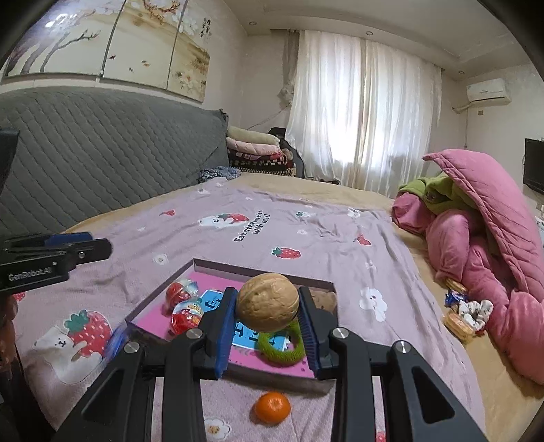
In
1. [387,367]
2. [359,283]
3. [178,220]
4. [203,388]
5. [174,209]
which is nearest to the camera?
[387,367]

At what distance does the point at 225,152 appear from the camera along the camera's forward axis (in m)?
1.89

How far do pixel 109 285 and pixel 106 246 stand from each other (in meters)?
0.29

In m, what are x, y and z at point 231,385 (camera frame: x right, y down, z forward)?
(-0.049, 0.200, 0.199)

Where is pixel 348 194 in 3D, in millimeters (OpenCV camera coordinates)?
(536, -196, 1424)

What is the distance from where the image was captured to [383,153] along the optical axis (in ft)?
8.18

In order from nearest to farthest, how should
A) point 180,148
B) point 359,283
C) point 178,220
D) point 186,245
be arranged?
point 359,283 → point 186,245 → point 178,220 → point 180,148

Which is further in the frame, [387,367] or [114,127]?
[114,127]

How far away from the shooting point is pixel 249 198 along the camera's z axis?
993 mm

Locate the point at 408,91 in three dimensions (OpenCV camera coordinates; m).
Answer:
(1.900, -1.869, 2.093)

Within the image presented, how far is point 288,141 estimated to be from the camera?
8.757 feet

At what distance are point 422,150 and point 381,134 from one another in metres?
0.68

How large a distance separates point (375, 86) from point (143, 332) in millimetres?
3213

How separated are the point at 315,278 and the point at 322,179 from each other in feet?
8.06

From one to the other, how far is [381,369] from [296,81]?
120.56 inches

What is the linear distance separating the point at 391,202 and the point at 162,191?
4.896 ft

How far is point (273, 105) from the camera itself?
262.5 centimetres

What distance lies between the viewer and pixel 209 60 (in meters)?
1.60

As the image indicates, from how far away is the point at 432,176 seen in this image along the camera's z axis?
2.42m

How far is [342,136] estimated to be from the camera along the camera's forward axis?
254.8 centimetres

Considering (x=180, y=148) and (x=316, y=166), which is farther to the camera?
(x=316, y=166)

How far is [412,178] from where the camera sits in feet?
8.25

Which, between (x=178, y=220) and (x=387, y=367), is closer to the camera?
(x=387, y=367)
